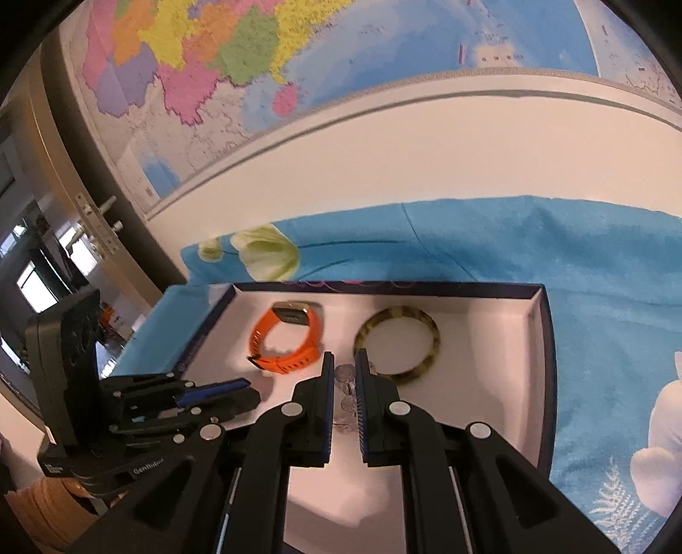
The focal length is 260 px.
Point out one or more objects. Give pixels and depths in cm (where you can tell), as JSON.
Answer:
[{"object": "large map", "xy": [256, 51]}, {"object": "orange watch", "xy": [290, 341], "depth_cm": 22.1}, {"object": "clear crystal bead bracelet", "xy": [345, 384]}, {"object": "yellow-brown bangle", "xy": [401, 345]}, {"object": "door", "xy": [73, 205]}]

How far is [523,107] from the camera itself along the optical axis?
120 mm

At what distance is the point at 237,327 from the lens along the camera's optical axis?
0.262 meters

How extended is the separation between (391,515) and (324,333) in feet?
0.478

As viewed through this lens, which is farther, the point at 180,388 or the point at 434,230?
the point at 434,230

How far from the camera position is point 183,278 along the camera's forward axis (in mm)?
626

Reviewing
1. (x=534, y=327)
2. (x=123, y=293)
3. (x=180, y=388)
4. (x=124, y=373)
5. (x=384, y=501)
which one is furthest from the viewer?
(x=123, y=293)

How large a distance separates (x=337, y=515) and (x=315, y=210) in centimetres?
28.3

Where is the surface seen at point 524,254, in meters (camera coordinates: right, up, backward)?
(0.156, 0.035, -0.182)

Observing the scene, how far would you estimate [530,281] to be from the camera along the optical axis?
0.184 metres

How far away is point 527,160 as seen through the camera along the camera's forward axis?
151mm

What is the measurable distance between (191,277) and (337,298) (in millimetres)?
418

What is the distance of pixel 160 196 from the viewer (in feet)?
1.258

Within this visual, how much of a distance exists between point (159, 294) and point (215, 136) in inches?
16.44

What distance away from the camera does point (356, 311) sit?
0.212 m

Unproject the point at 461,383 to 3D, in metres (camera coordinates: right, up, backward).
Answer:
(0.073, -0.055, -0.142)

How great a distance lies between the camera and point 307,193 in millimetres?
271

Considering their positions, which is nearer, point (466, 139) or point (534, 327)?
point (534, 327)
